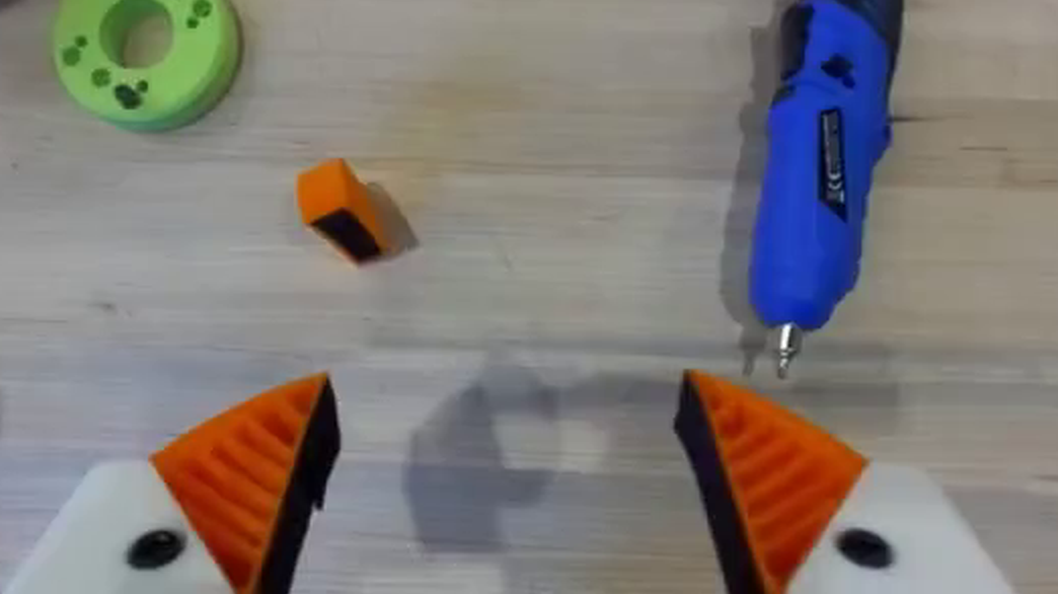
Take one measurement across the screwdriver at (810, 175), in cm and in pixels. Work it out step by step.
Real size ≈ 4.5 cm
Edge pixels: (766, 170), (870, 182)
Size in the image = sqrt((870 - 766)^2 + (182 - 170)^2) = 105 px
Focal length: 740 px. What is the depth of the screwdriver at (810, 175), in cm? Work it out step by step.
Depth = focal length * real size / size in the image = 740 * 4.5 / 105 = 31.7 cm
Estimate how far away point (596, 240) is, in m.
0.371
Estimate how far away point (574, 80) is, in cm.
37.8
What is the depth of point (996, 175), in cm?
36.7
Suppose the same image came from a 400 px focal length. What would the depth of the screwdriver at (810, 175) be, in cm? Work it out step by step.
Depth = focal length * real size / size in the image = 400 * 4.5 / 105 = 17.1 cm
